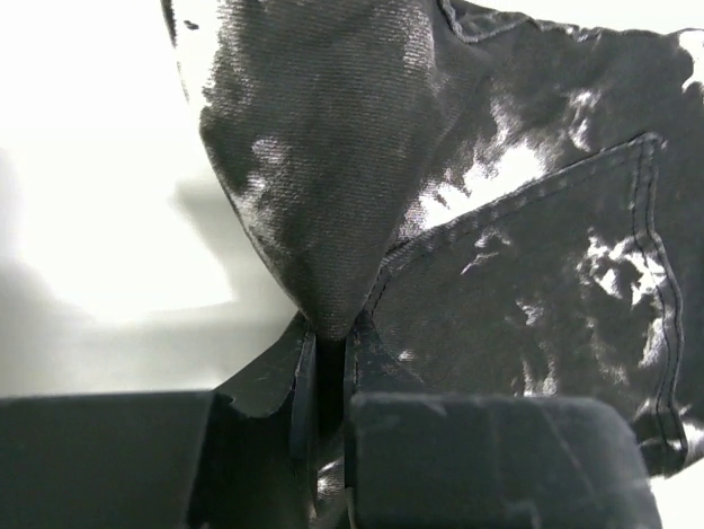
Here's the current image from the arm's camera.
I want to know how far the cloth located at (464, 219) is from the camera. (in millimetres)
roughly 168 millimetres
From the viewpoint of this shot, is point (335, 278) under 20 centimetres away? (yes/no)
yes
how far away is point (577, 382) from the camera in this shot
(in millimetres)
roughly 190 millimetres
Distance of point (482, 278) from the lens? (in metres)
roughly 0.172 metres
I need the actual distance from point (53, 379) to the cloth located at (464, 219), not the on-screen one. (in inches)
roughly 6.0 inches
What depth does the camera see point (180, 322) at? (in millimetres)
roughly 159 millimetres
